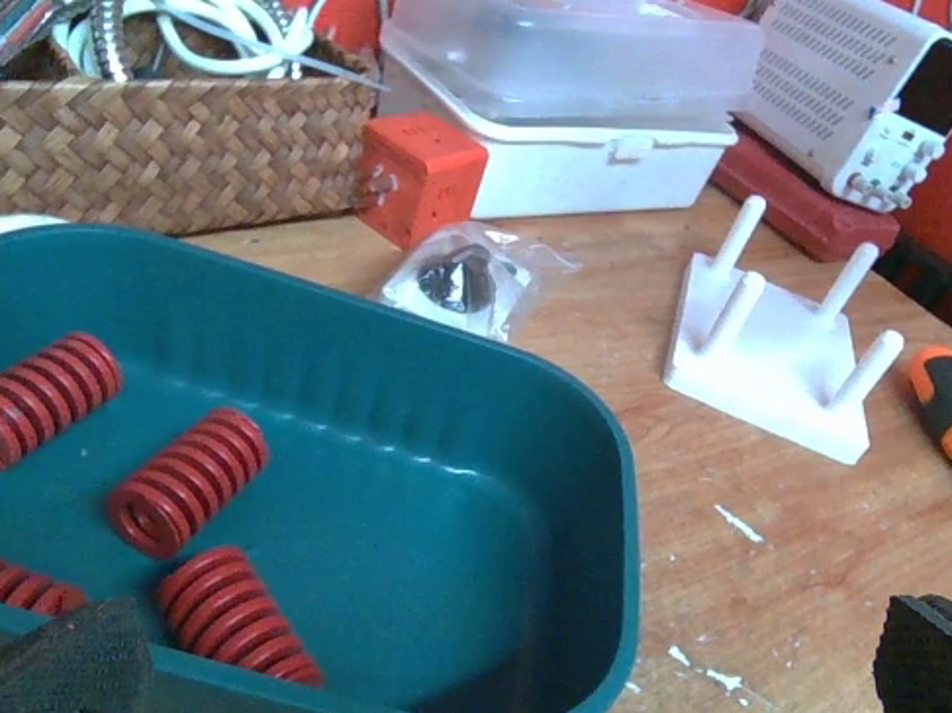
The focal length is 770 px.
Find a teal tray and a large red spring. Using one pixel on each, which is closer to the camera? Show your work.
Teal tray: pixel (437, 518), depth ≈ 31.0 cm
Large red spring: pixel (24, 406), depth ≈ 26.1 cm
Depths: 26.1 < 31.0
Closer to the camera: large red spring
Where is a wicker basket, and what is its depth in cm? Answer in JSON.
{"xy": [175, 155], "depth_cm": 36.6}
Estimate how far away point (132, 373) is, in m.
0.315
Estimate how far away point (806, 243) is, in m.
0.652
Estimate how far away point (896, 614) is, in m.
0.091
